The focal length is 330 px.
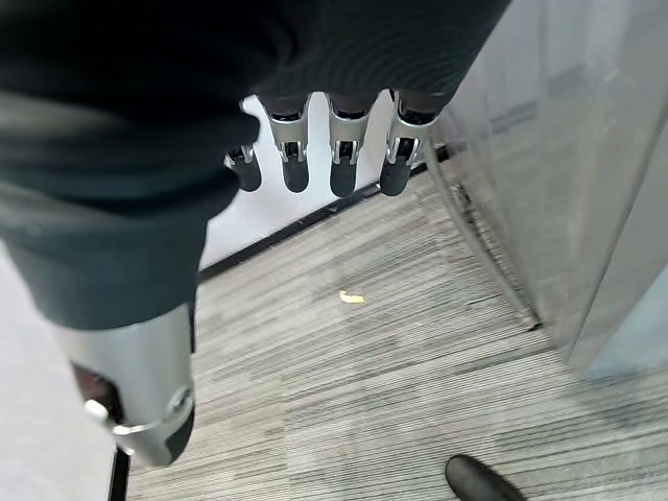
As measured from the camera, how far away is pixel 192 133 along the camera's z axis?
0.053 m

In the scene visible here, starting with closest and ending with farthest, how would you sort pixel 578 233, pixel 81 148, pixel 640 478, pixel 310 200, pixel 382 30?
pixel 81 148 → pixel 382 30 → pixel 578 233 → pixel 640 478 → pixel 310 200

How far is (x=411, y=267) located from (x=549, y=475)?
0.431 meters

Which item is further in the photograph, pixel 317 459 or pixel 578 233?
pixel 317 459

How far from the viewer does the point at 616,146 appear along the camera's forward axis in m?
0.200

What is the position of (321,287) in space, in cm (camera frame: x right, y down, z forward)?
(1.3, 5.8, 87.2)

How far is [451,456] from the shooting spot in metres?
0.589

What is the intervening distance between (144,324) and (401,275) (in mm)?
738

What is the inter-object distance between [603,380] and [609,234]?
399 mm

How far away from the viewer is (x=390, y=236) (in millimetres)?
815

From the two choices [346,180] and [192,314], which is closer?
[192,314]

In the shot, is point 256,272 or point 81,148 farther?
point 256,272

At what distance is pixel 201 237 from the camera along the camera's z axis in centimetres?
6.7

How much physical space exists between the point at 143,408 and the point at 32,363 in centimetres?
106.7

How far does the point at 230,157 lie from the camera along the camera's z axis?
0.514ft

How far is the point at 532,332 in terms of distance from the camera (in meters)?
0.594

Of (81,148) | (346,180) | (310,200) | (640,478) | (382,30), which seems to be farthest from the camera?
(310,200)

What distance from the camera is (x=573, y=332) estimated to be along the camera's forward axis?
1.469ft

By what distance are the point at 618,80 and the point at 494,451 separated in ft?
1.917

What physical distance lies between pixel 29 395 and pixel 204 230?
107.8cm

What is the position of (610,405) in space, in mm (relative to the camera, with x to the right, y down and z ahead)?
(450, 215, 505)

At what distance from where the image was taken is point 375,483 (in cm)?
63.5

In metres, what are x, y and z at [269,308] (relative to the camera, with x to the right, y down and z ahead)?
(-0.135, 0.123, 0.941)
